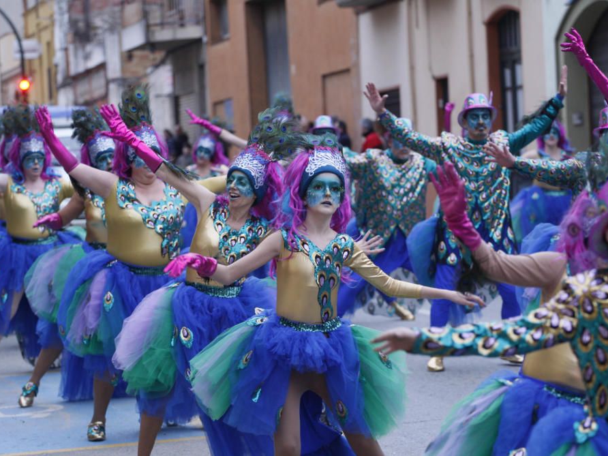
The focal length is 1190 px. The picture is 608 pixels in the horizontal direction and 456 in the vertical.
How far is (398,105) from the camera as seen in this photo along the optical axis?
78.2 feet

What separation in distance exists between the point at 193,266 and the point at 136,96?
8.13 ft

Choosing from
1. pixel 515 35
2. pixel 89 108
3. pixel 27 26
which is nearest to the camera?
pixel 89 108

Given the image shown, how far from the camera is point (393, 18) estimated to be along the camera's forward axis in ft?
76.8

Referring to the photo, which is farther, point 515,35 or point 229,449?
point 515,35

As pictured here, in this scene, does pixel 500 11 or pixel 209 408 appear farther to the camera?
pixel 500 11

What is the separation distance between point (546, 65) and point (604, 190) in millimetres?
14391

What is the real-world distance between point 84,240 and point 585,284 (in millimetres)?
6248

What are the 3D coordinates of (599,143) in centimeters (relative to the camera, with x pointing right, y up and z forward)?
(121, 35, 486)

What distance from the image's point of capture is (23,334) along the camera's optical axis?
10.6 m

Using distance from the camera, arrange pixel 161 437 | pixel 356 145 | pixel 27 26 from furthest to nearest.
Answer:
pixel 27 26 > pixel 356 145 > pixel 161 437

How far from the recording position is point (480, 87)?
66.5 feet

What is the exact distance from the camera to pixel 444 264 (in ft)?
31.4

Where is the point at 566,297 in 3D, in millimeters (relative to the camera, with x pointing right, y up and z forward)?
(881, -234, 3994)

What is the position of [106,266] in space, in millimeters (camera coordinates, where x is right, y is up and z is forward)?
(-1294, -250, 7818)

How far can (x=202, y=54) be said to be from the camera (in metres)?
34.3

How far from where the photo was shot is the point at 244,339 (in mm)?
5733

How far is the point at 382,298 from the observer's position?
1187 cm

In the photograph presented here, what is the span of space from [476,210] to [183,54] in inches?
1080

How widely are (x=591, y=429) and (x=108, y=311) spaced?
4277 mm

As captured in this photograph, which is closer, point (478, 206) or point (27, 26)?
point (478, 206)

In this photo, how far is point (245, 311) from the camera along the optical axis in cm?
659

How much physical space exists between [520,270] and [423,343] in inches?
25.8
